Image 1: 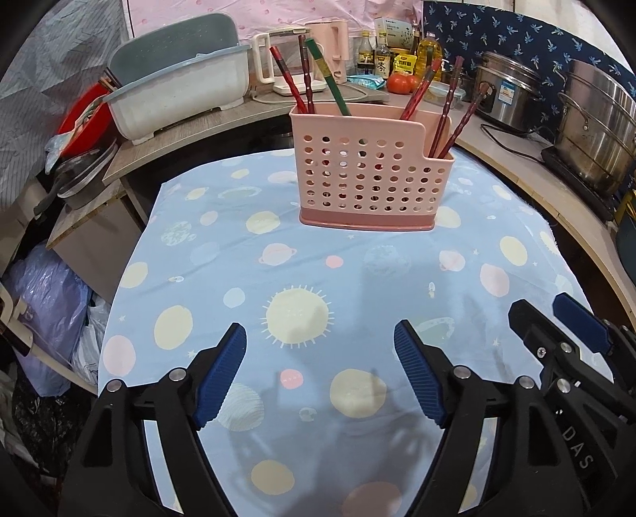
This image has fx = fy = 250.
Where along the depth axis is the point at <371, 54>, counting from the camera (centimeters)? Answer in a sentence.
The estimated depth of the point at <371, 54> from the camera is 77.3 centimeters.

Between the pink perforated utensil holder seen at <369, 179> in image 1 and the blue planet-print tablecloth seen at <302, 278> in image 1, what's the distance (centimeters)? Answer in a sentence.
The distance from the pink perforated utensil holder seen at <369, 179> in image 1 to the blue planet-print tablecloth seen at <302, 278> in image 1 is 13.2 centimeters.

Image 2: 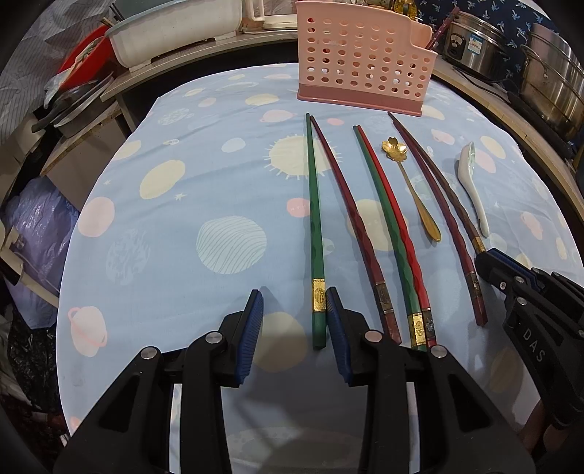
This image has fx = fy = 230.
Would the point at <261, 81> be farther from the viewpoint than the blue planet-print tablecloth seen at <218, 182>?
Yes.

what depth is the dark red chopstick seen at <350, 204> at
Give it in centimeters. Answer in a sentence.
In this image, the depth of the dark red chopstick seen at <350, 204> is roughly 16.2 centimeters.

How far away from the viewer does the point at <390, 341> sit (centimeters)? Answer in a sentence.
From the viewpoint of this photo, the point at <390, 341> is 7.0 centimeters away.

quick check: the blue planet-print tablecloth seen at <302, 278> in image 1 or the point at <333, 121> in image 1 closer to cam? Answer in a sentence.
The blue planet-print tablecloth seen at <302, 278> in image 1 and the point at <333, 121> in image 1 differ in depth, and the closer of them is the point at <333, 121> in image 1.

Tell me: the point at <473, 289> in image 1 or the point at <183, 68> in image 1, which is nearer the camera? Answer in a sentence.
For the point at <473, 289> in image 1 versus the point at <183, 68> in image 1, closer to the camera is the point at <473, 289> in image 1.

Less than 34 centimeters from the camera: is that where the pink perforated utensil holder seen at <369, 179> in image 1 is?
Yes.

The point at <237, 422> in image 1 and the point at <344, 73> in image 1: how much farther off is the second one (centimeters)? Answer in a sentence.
Along the optical axis, the point at <344, 73> in image 1 lies beyond the point at <237, 422> in image 1 by 50.7 centimeters.

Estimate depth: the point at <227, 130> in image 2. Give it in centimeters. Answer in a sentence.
Looking through the camera, the point at <227, 130> in image 2 is about 22.6 centimeters away.

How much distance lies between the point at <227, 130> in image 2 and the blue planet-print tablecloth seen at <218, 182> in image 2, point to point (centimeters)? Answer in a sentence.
As the crow flies, the point at <227, 130> in image 2 to the blue planet-print tablecloth seen at <218, 182> in image 2 is 8.7 centimeters.

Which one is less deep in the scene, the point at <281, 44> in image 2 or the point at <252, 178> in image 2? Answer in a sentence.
Between the point at <252, 178> in image 2 and the point at <281, 44> in image 2, the nearer to the camera turns out to be the point at <252, 178> in image 2.

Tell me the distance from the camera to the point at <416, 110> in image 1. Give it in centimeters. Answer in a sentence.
The depth of the point at <416, 110> in image 1 is 24.0 centimeters.

